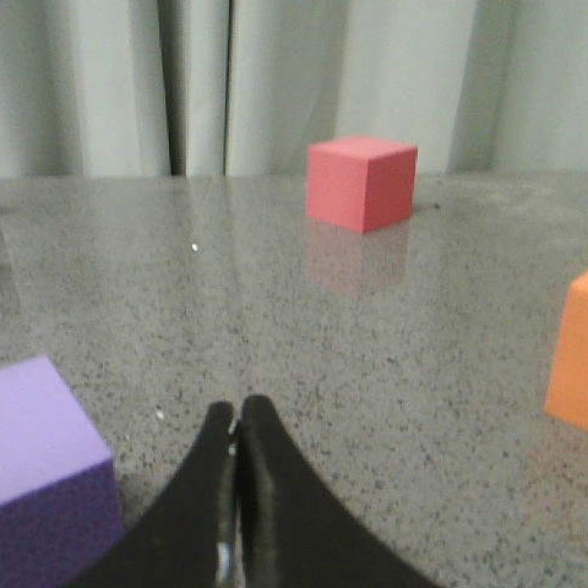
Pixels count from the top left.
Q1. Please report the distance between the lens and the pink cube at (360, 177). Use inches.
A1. From the lens, the pink cube at (360, 177) is about 17.6 in away.

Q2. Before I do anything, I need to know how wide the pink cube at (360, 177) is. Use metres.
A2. The real-world width of the pink cube at (360, 177) is close to 0.083 m.

